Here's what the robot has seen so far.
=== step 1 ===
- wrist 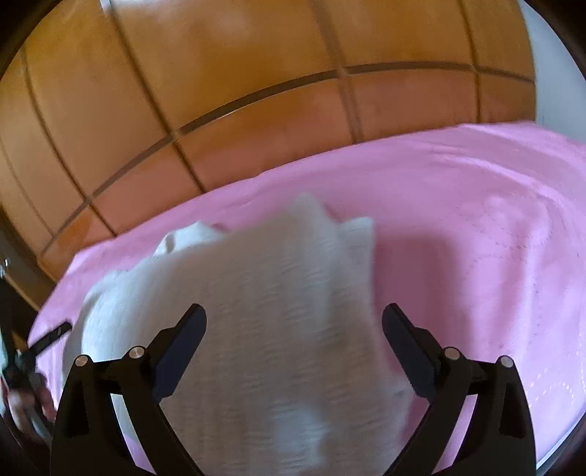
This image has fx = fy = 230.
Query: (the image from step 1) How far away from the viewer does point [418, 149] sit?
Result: 34.2 centimetres
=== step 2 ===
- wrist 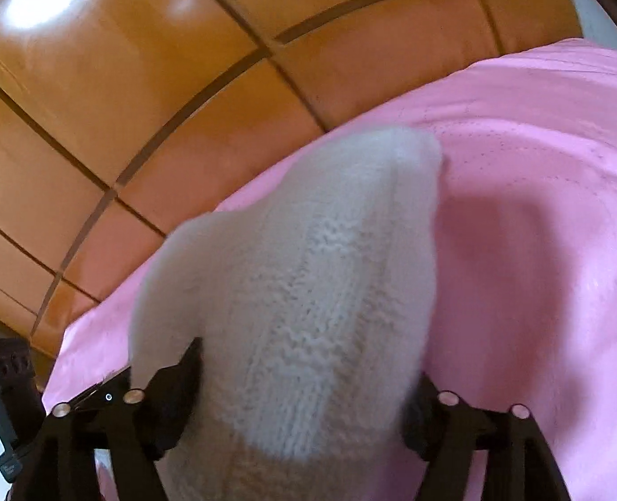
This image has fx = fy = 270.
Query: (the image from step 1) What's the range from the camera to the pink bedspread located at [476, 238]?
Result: 17.1 centimetres
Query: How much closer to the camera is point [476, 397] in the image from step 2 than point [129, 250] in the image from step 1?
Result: 31.4 centimetres
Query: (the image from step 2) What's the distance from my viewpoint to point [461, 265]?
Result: 15.9 centimetres
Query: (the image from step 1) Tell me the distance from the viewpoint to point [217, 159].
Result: 45.2 centimetres
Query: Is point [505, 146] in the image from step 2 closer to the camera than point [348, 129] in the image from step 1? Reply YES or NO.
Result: YES
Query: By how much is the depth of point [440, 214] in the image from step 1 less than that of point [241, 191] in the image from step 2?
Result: 20.1 centimetres
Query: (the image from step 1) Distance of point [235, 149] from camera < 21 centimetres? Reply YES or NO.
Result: NO
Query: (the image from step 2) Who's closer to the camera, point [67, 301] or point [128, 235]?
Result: Point [128, 235]
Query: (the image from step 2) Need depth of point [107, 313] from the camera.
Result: 46.9 centimetres
